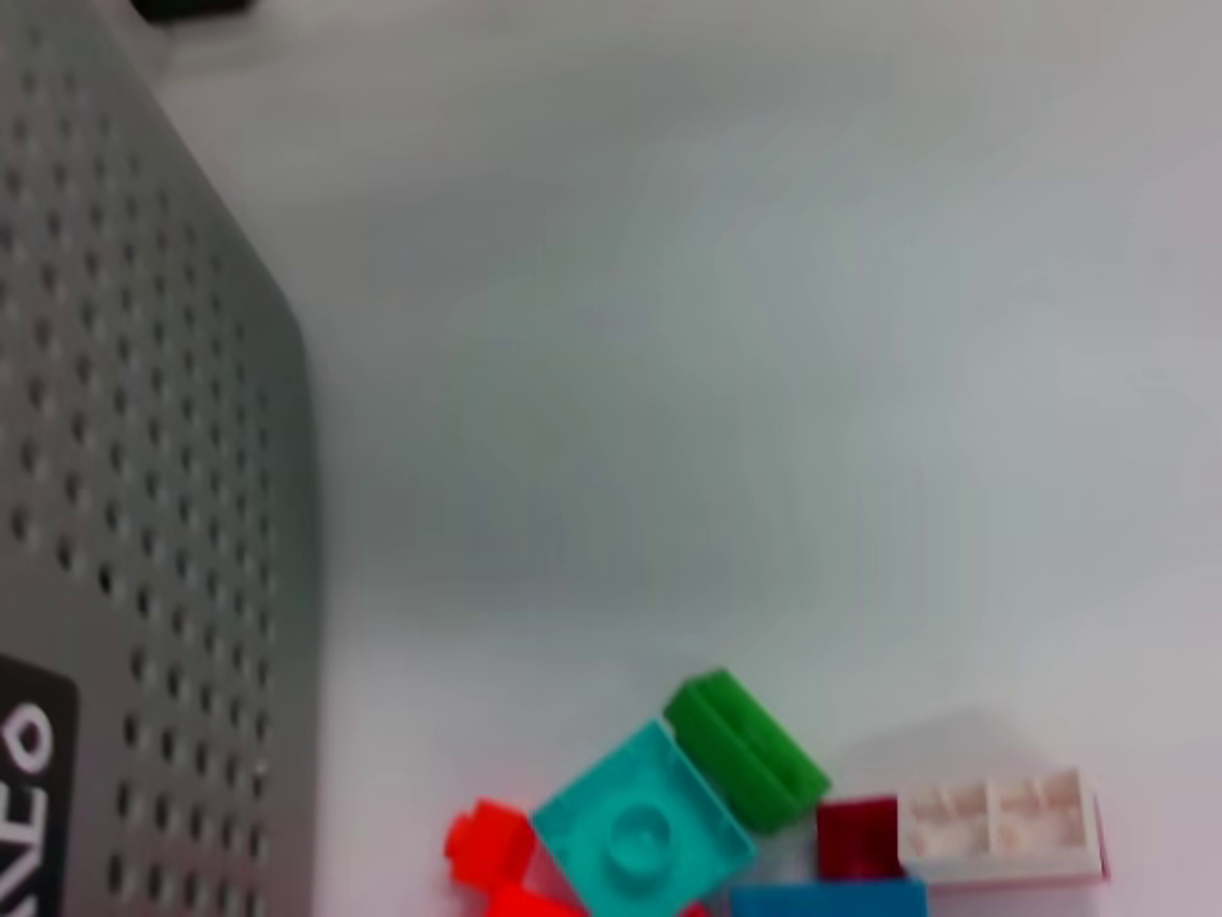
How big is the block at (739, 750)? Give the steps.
True size ≈ 3.2 cm
Opposite edges: (681, 686), (799, 815)
Size in pixels = sqrt((799 - 681)^2 + (815 - 686)^2) = 175 px
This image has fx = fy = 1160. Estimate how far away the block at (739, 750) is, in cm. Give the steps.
Distance from the camera = focal length * true size / size in pixels = 1160 * 3.2 / 175 = 21.2 cm
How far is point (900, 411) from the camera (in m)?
0.255
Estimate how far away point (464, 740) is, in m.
0.241
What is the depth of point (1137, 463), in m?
0.240
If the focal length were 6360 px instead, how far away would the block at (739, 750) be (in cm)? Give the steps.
Distance from the camera = focal length * true size / size in pixels = 6360 * 3.2 / 175 = 116.3 cm
